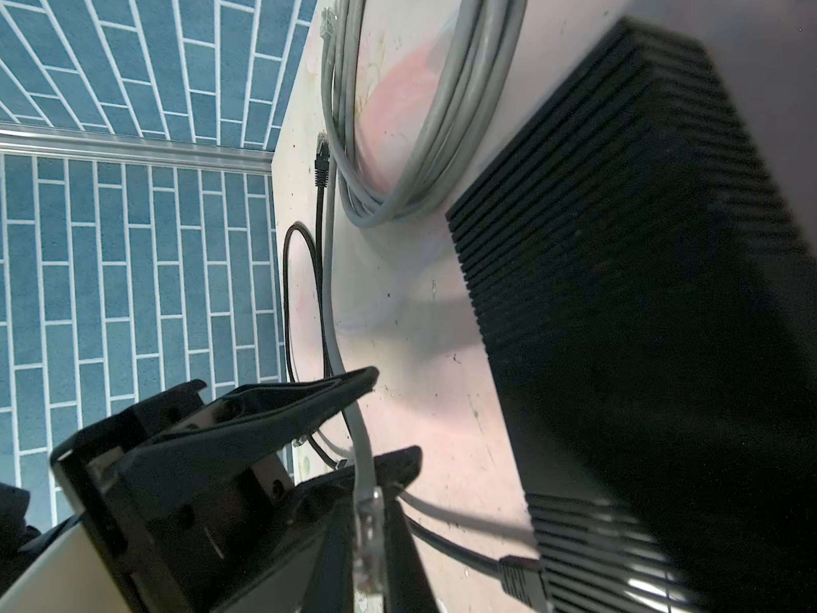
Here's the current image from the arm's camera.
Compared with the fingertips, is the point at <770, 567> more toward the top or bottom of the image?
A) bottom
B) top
A
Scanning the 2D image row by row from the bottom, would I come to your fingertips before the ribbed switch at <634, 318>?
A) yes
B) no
A
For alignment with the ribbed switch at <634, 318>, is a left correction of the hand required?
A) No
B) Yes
A
